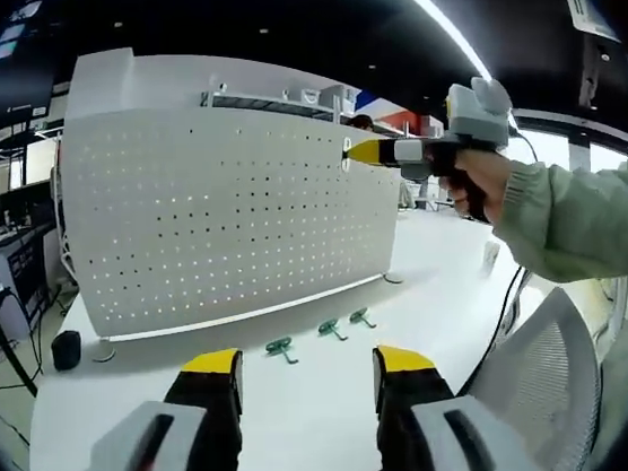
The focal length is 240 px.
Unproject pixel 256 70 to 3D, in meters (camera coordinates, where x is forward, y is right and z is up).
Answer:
(2.477, -0.709, 2.119)

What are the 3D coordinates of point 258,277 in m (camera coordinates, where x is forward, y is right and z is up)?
(0.419, -0.100, -0.075)

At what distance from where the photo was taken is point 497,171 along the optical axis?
0.162 meters

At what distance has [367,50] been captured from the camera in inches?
94.17

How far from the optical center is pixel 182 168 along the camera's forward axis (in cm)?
30.2

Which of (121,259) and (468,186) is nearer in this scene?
(468,186)

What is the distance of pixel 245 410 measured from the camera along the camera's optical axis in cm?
22.4

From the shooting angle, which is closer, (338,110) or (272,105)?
(272,105)

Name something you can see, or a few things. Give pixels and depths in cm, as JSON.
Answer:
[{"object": "white table", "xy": [314, 403], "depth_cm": 24.6}, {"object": "white perforated mounting plate", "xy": [224, 223], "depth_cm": 36.1}]

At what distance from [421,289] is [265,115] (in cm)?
53.2

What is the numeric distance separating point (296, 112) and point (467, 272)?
107.05 inches

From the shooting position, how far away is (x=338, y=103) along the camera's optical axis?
2537 millimetres

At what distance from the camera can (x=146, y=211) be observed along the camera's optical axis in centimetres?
28.4

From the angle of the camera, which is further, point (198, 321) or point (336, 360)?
point (198, 321)

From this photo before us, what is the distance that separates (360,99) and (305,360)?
13.927ft

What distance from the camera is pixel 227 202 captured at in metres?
0.356

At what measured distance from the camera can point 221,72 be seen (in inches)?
88.37

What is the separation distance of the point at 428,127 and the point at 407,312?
523.6 cm
